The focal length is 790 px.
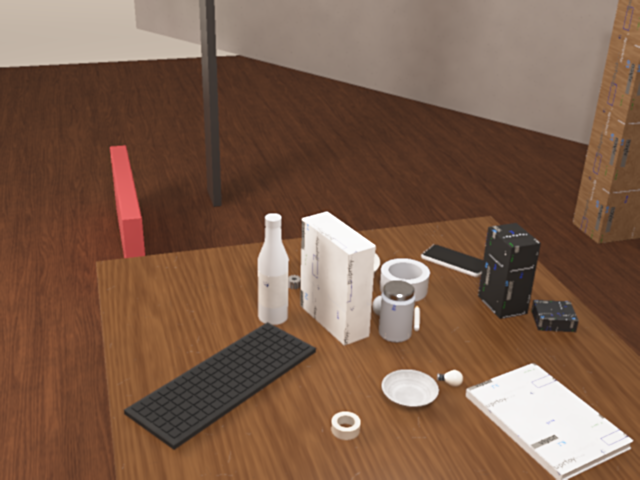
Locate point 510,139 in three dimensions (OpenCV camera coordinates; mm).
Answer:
(1081, -571, 4459)

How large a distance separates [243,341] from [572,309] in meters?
0.684

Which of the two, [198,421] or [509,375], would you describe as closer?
[198,421]

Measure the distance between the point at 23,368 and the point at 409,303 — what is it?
1543 millimetres

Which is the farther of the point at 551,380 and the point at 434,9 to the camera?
the point at 434,9

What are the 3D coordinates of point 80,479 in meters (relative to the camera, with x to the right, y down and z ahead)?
(-0.647, 0.647, 2.122)

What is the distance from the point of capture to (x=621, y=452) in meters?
1.308

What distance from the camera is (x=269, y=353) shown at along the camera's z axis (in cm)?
149.2

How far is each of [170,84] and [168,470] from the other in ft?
13.851

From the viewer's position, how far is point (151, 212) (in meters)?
3.529

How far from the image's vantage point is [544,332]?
160.9 centimetres

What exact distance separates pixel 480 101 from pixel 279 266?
3.480 metres

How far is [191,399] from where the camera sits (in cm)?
137.0

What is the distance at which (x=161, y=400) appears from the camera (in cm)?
136.5

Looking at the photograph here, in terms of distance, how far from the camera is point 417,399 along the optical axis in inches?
55.40

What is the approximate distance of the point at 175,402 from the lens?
136.2 cm

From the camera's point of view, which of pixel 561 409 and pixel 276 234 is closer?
pixel 561 409
